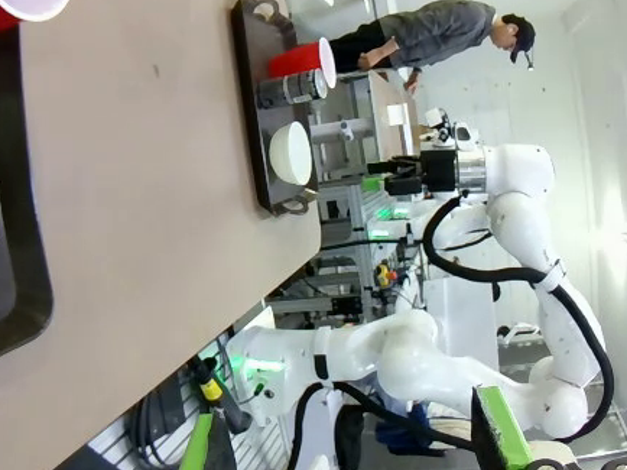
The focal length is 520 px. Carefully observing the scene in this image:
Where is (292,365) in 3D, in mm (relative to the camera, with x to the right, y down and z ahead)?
(-42, 264, 1041)

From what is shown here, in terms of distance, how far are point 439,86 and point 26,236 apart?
4.923 meters

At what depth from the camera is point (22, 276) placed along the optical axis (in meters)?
0.386

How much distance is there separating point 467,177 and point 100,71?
61.4 cm

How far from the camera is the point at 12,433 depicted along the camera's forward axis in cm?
38.2

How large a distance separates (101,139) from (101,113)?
1.12 inches

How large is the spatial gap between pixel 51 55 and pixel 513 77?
196.27 inches

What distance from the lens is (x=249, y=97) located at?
854 mm

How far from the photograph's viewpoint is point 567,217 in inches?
191.10

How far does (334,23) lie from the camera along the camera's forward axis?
3.755 m

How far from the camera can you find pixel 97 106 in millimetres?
511

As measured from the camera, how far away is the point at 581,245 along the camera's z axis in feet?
16.016

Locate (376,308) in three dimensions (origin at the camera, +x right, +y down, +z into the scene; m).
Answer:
(0.300, 0.353, 2.481)

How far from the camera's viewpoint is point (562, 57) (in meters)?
4.562

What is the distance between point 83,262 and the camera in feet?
1.595

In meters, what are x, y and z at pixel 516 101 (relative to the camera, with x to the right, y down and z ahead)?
(1.983, -1.289, 4.745)

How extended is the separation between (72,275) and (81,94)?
0.183 meters
